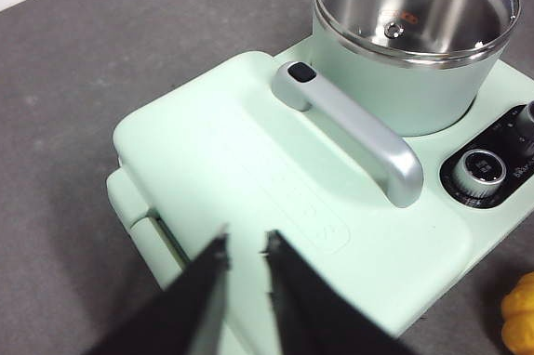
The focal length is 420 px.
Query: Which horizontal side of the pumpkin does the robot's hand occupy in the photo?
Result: left
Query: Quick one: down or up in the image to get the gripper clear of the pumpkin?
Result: up
